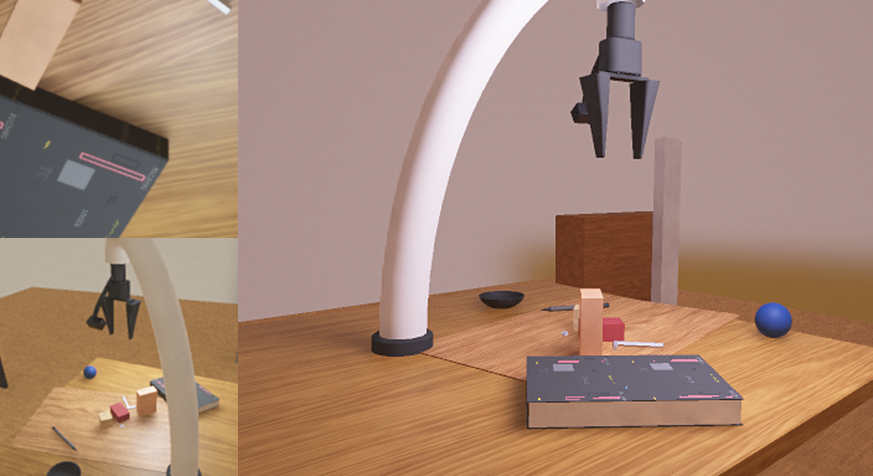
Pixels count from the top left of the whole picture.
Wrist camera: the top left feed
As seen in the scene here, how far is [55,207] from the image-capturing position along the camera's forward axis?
44.9 cm

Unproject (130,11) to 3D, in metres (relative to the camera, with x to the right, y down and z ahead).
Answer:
(0.008, -0.077, 0.370)

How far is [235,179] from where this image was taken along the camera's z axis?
0.455m

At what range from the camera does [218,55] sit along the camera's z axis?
38.6 cm

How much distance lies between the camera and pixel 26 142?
1.349 feet

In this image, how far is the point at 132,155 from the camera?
0.410 metres

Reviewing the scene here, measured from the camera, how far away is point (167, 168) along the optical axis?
45.5 centimetres

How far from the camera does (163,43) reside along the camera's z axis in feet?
1.256

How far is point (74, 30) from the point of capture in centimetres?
38.3
